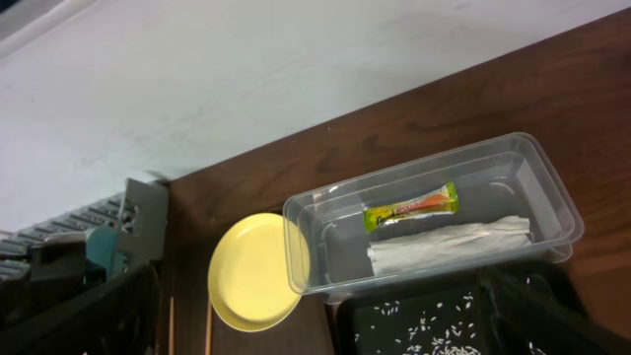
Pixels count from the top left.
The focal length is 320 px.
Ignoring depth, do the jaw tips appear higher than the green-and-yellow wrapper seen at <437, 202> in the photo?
no

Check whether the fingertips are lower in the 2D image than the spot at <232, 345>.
no

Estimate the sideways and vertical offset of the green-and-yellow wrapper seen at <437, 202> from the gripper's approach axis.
right: 0.171 m / down: 0.147 m

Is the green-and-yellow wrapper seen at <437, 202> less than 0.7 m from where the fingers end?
yes

